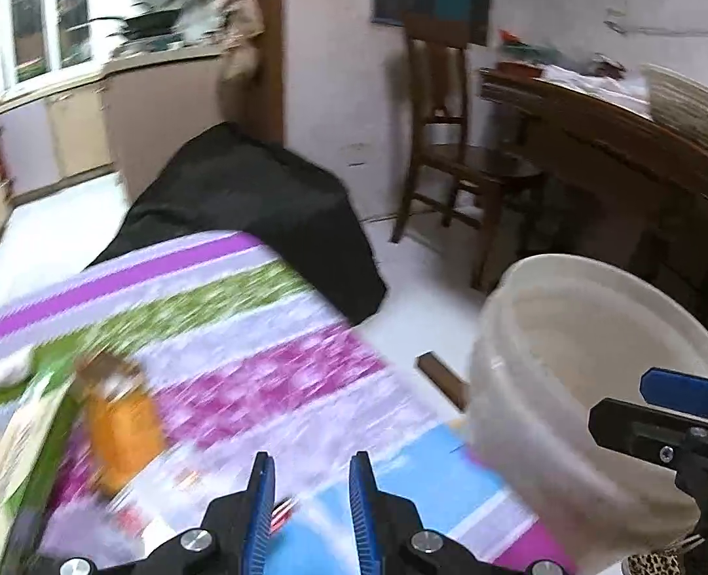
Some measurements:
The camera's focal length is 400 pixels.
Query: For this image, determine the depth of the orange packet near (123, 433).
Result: 0.6 ft
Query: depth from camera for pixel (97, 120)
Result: 7.5 ft
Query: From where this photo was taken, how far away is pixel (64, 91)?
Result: 6.6 ft
